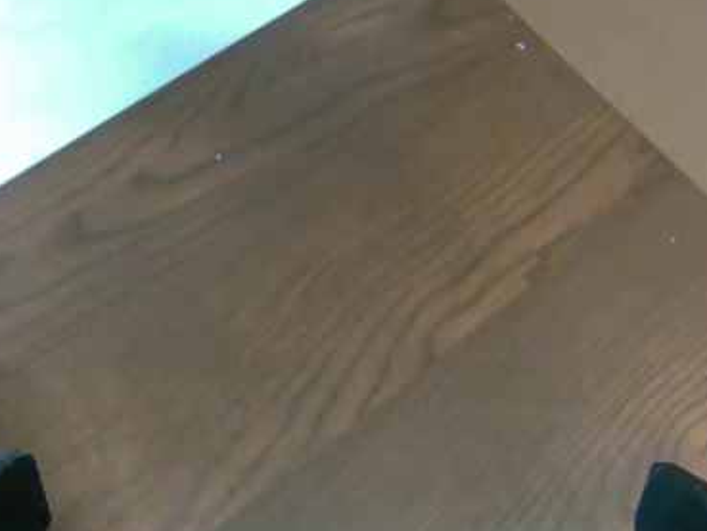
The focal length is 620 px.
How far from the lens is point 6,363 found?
495mm

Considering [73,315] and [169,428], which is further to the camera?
[73,315]

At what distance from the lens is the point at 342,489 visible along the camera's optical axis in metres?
0.465

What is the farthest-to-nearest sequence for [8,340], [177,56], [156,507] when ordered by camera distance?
[177,56], [8,340], [156,507]

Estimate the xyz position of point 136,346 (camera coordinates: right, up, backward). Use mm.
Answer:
(-177, -66, -501)

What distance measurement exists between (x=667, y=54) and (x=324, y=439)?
0.472 m

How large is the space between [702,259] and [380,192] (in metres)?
0.276

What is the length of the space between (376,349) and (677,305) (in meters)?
0.250

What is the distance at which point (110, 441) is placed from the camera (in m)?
0.475

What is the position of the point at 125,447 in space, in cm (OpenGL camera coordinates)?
(-17.7, -14.2, -47.3)

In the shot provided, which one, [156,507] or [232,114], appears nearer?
[156,507]

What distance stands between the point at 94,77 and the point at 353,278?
27.8 cm

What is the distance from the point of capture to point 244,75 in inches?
23.23

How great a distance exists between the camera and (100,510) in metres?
0.457

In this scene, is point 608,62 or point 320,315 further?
point 608,62

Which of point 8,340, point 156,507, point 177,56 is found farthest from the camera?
point 177,56

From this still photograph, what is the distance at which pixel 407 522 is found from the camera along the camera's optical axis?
457 millimetres

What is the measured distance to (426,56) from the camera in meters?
0.599

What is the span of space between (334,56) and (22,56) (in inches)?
10.76

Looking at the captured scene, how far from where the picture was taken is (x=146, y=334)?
505 millimetres

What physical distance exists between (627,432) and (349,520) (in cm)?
22.4

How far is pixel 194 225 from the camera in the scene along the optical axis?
53.8 centimetres

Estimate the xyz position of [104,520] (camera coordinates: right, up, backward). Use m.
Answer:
(-0.188, -0.192, -0.455)
